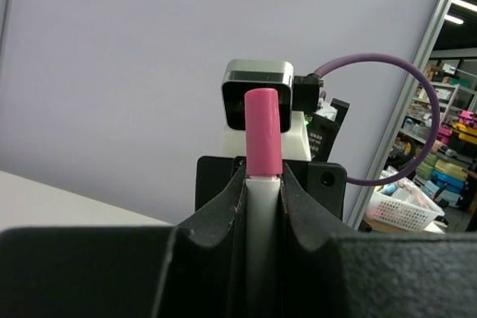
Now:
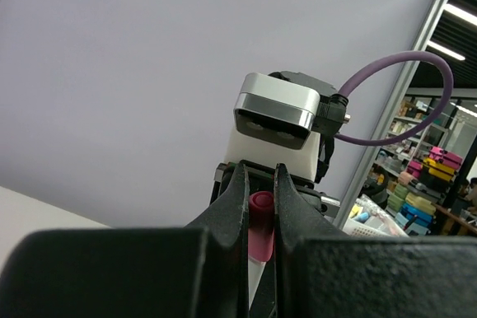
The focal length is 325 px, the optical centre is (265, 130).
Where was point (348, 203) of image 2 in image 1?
[374, 176]
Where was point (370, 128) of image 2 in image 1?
[393, 96]
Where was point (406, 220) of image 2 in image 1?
[436, 188]
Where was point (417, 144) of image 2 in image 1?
[445, 109]
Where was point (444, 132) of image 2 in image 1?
[474, 94]
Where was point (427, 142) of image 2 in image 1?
[456, 107]
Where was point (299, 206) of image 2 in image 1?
on the gripper
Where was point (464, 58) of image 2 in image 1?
out of view
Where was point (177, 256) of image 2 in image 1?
on the gripper
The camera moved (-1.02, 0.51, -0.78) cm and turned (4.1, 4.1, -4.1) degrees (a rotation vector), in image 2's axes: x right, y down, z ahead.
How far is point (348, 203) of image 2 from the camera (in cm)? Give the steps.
Same point in image 1: (374, 176)
Lens distortion: small
With the camera's turn undone = (374, 176) rotated by (-4.1, -4.1, 4.1) degrees = (346, 206)
Parallax in y = 206 − 203 = 3 px, too small to triangulate
Depth ≈ 86.4 cm
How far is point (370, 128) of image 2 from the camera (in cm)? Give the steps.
Same point in image 1: (393, 96)
Lens distortion: small
With the camera's turn undone = (393, 96) rotated by (-4.1, -4.1, 4.1) degrees = (368, 128)
Parallax in x = 368 − 370 = -2 px, too small to triangulate
Depth ≈ 85.3 cm
